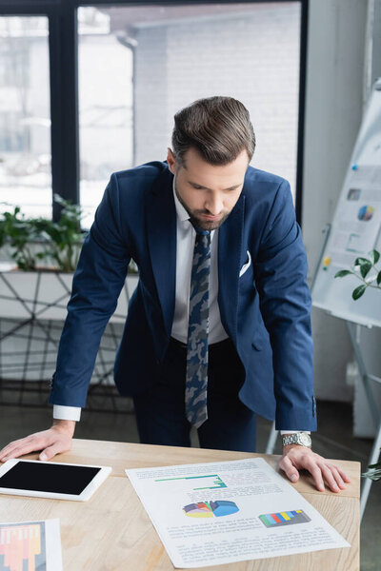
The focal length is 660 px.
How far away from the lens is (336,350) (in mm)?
3766

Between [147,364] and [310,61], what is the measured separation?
2474 mm

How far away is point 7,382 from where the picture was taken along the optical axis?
13.4ft

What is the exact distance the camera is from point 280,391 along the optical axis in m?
1.38

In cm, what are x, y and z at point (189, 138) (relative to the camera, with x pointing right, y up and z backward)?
(0, 27, -121)

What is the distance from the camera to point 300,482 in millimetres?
1216

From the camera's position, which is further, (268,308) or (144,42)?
(144,42)

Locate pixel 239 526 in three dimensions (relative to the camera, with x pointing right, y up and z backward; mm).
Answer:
(78, -382, -1042)

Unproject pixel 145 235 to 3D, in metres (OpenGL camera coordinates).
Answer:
(-0.10, 0.11, -1.45)

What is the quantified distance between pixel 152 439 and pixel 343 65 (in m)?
2.57

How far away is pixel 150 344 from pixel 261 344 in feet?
0.91

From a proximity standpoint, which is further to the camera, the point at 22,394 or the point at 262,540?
the point at 22,394

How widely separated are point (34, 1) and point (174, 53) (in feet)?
2.89

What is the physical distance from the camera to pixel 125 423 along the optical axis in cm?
346

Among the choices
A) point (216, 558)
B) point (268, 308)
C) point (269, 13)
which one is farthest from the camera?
point (269, 13)

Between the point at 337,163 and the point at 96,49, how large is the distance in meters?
1.56

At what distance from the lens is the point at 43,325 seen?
405cm

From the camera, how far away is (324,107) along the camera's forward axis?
357 centimetres

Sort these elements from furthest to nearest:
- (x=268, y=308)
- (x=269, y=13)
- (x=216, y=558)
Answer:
(x=269, y=13), (x=268, y=308), (x=216, y=558)

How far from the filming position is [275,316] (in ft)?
4.68

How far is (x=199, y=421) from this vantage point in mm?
1602

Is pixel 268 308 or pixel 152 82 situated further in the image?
pixel 152 82

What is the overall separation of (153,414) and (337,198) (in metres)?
2.32
